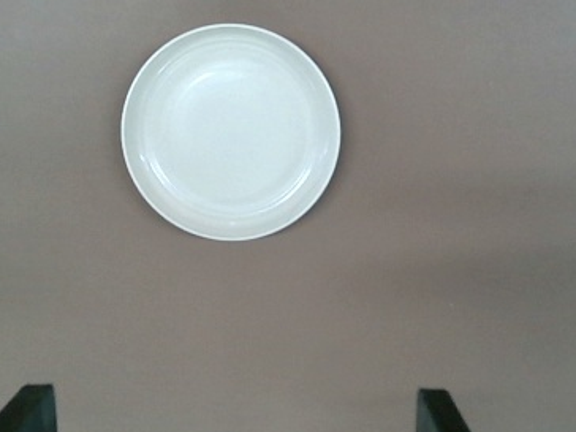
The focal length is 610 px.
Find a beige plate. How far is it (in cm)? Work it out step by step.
Pixel: (231, 132)
Opposite edges: (121, 132), (341, 132)
Apparent span = 341 - 121 = 220 px
Real span ≈ 20.0 cm
Depth = focal length × real span / apparent span = 610 × 20.0 / 220 = 55.5 cm
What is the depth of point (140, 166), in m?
0.570
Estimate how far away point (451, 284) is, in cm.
61.0
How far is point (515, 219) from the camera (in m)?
0.598
